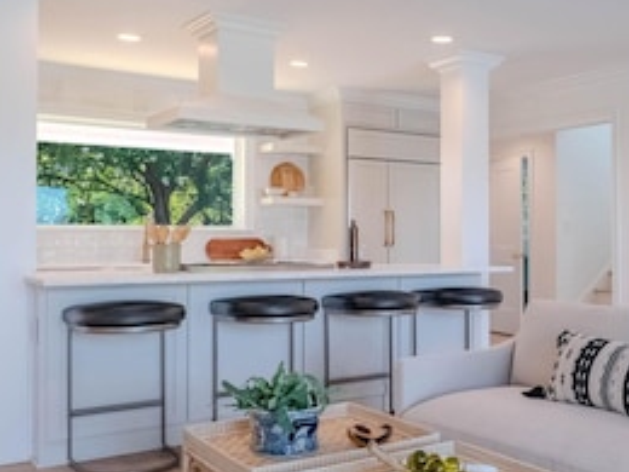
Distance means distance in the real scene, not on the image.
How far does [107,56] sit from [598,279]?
497 cm

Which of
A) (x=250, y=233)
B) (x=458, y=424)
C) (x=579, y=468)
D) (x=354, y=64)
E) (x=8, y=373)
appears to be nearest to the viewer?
(x=579, y=468)

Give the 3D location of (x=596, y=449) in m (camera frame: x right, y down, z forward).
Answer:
(0.91, 0.69, 2.48)

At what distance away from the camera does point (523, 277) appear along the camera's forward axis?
8100mm

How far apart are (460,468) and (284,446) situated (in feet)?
2.03

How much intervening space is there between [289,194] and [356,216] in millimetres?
646

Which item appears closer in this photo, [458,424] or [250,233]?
[458,424]

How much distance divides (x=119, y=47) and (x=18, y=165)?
193 cm

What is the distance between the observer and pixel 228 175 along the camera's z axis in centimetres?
757

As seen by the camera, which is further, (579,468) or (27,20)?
(27,20)

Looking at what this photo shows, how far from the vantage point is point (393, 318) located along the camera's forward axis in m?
5.06

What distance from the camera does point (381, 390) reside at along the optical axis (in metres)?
5.04

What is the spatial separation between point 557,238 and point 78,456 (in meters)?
4.99

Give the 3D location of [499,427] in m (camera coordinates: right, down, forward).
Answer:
(0.69, 0.71, 2.90)

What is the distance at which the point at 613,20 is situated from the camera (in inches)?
183

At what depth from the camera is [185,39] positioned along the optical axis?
569 cm

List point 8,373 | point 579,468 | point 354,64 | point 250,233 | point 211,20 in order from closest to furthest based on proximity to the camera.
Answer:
1. point 579,468
2. point 8,373
3. point 211,20
4. point 354,64
5. point 250,233

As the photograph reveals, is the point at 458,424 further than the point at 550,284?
No

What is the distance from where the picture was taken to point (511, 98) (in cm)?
719

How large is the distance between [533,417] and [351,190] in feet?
14.9

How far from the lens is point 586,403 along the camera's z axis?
2975mm

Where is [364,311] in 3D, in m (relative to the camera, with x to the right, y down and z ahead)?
(0.30, 0.43, 4.61)

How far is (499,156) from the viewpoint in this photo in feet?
27.0
